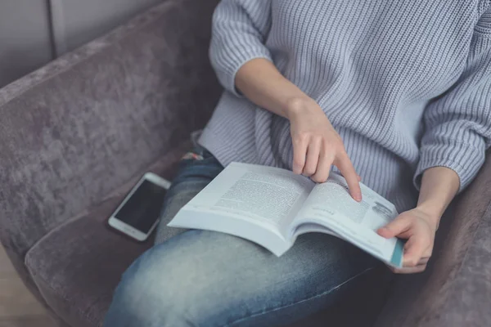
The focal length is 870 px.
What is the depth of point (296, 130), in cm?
109.6
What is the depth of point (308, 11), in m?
1.145
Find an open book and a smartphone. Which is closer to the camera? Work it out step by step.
Open book: pixel (290, 210), depth ≈ 103.4 cm
Smartphone: pixel (141, 208), depth ≈ 128.3 cm
Depths: 103.4 < 128.3
Closer to the camera: open book
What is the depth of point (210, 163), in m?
1.224
